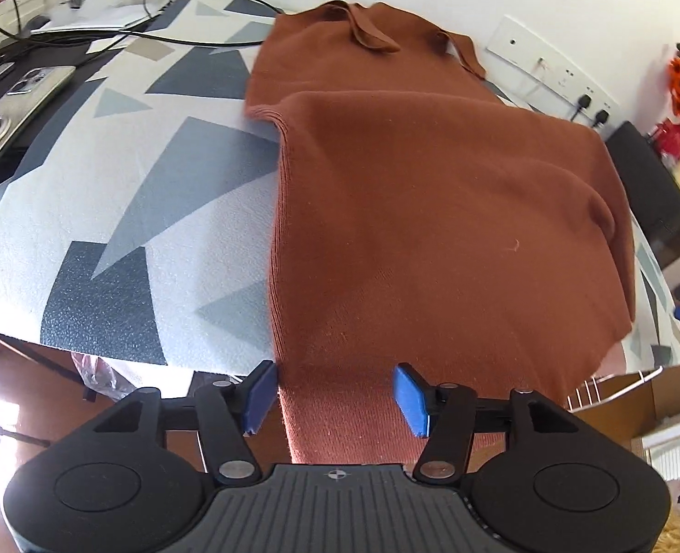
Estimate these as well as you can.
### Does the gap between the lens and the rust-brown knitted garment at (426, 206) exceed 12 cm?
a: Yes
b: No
a

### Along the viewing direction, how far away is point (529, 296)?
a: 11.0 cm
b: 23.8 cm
b

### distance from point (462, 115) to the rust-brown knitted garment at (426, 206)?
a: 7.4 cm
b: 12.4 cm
b

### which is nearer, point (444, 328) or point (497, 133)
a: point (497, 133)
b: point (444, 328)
b

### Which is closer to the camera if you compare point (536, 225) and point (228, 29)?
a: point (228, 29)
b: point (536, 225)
b

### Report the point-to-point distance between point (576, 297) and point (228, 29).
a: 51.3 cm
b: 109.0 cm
a

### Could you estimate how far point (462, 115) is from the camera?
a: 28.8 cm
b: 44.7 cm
a

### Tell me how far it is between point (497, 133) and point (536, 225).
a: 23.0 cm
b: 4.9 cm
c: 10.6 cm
c

